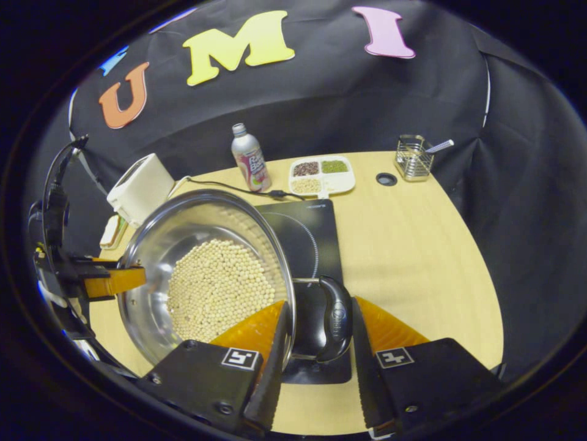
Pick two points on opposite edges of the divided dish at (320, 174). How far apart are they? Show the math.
True span ≈ 16.1 cm
Edges: (288, 181), (354, 173)
Apparent span = sqrt((354 - 288)^2 + (181 - 173)^2) = 66 px
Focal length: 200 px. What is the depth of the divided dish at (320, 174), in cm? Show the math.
Distance = focal length * true span / apparent span = 200 * 16.1 / 66 = 48.8 cm
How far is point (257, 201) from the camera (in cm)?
45.6
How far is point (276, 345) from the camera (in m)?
0.080
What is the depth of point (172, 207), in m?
0.198
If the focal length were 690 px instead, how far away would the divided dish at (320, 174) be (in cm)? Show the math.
Distance = focal length * true span / apparent span = 690 * 16.1 / 66 = 168.3 cm
